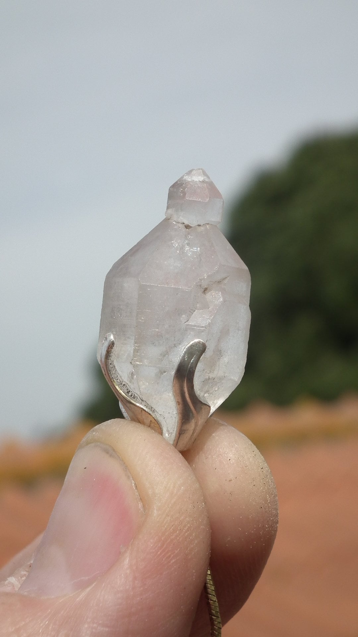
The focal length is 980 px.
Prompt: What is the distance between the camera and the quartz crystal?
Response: 10.3 cm

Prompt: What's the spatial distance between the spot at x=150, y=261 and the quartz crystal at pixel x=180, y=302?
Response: 0.6 cm

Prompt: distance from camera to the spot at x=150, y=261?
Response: 10.4 cm

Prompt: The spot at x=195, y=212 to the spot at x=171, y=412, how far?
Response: 2.2 cm

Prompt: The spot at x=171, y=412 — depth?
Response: 10.5 cm

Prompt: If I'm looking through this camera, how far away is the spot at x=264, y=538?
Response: 11.0 cm

